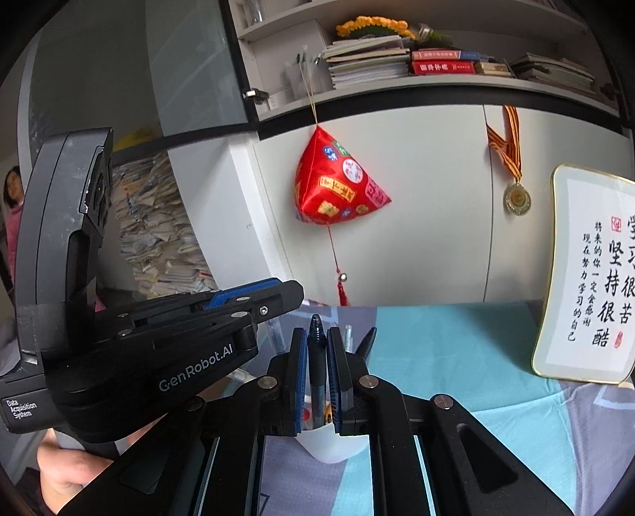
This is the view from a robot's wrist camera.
Input: I want the one farther from the camera, the desk located at column 457, row 349 or the spot at pixel column 196, row 107.
Output: spot at pixel column 196, row 107
Input: What's the distance between the spot at pixel column 272, row 69 and the red pouch located at column 337, row 187? [millimetres] No need to be exact.
Output: 422
Input: Where along the depth axis is the red pouch located at column 337, row 187, counting from the camera? [millimetres] No need to be exact.
Output: 384
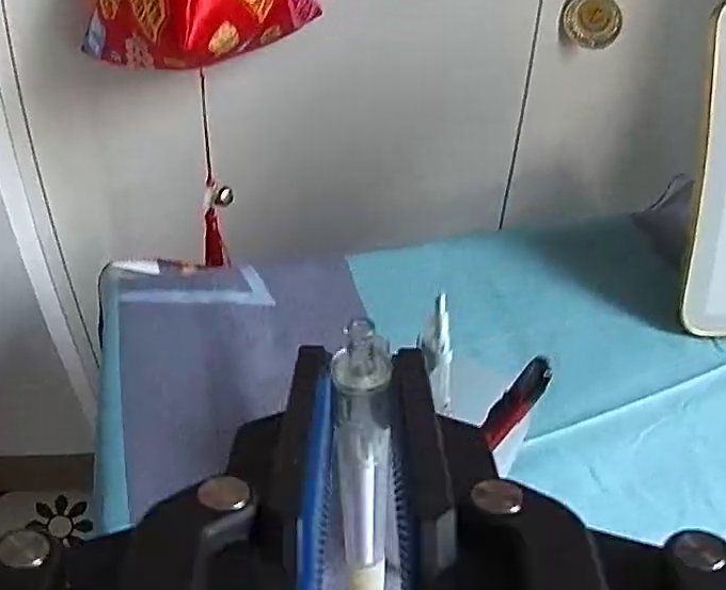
Input: I want the one farther from the camera, the spot at pixel column 287, row 113 or the spot at pixel column 172, row 28.
Output: spot at pixel column 287, row 113
Input: What's the distance between the medal located at column 589, row 15 and the spot at pixel column 287, row 113? [millimetres] No need to be exact.
Output: 325
Input: Where along the depth axis is the medal located at column 589, row 15, counting from the camera? [millimetres] No need to be exact.
Output: 596
